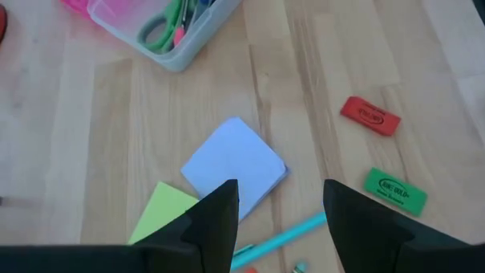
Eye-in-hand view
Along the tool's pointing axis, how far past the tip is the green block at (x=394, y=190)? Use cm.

Approximately 9.0 cm.

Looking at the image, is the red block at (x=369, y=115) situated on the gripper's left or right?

Right.

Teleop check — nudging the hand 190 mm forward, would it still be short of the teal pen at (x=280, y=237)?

No.

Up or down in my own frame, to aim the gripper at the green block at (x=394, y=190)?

Down.

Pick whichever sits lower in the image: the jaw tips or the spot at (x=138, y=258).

The spot at (x=138, y=258).

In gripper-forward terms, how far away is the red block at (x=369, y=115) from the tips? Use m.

Approximately 0.133 m.

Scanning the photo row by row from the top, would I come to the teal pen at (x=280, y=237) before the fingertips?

No.

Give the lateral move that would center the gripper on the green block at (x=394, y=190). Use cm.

10.1 cm to the right.

